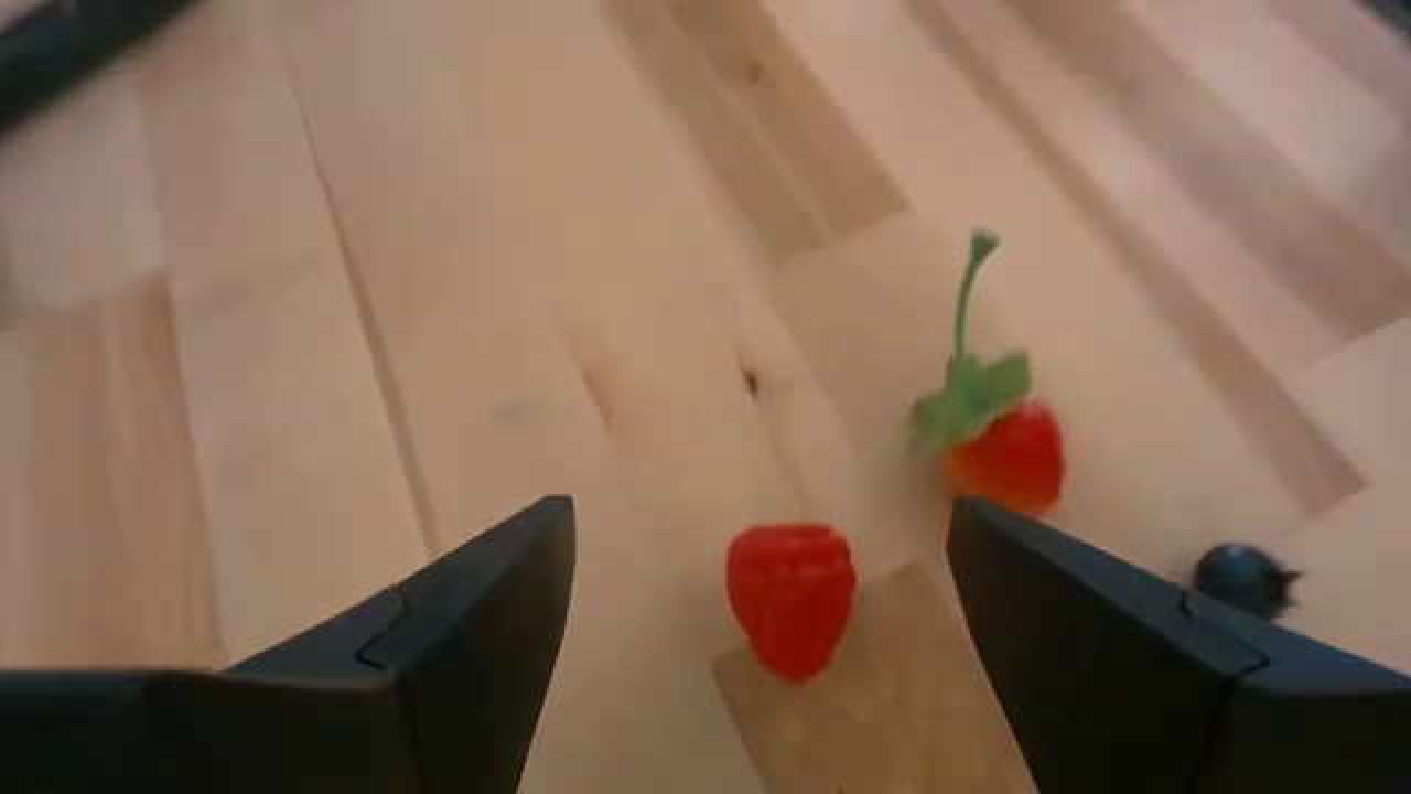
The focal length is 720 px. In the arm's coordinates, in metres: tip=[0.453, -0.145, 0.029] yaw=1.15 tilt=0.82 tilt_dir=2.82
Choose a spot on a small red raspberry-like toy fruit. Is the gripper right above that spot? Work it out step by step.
Small red raspberry-like toy fruit: pixel (788, 594)
Spot straight below the gripper: (778, 552)
Error right in the picture ≈ 0.002 m
Error up in the picture ≈ -0.007 m
Picture right, in the arm's axes = (cos(yaw), sin(yaw)) = (cos(1.15), sin(1.15)) = (0.408, 0.913)
Picture up, in the arm's axes = (-sin(yaw), cos(yaw)) = (-0.913, 0.408)
Move = error right · picture right + error up · picture up = 0.002 · (0.408, 0.913) + (-0.007) · (-0.913, 0.408) = (0.007, -0.001) m
New position = tip + move = (0.453, -0.145) + (0.007, -0.001) = (0.460, -0.146) m
Distance to move = √(0.007² + (-0.001)²) = 0.007 m
Lined up (within 0.02 m)? 0.007 < 0.02, so yes
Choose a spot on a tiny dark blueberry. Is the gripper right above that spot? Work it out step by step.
Tiny dark blueberry: pixel (1242, 578)
Spot straight below the gripper: (778, 552)
Error right in the picture ≈ 0.080 m
Error up in the picture ≈ -0.003 m
Picture right, in the arm's axes = (cos(yaw), sin(yaw)) = (cos(1.15), sin(1.15)) = (0.408, 0.913)
Picture up, in the arm's axes = (-sin(yaw), cos(yaw)) = (-0.913, 0.408)
Move = error right · picture right + error up · picture up = 0.080 · (0.408, 0.913) + (-0.003) · (-0.913, 0.408) = (0.035, 0.072) m
New position = tip + move = (0.453, -0.145) + (0.035, 0.072) = (0.488, -0.073) m
Distance to move = √(0.035² + 0.072²) = 0.080 m
Lined up (within 0.02 m)? 0.080 ≥ 0.02, so no
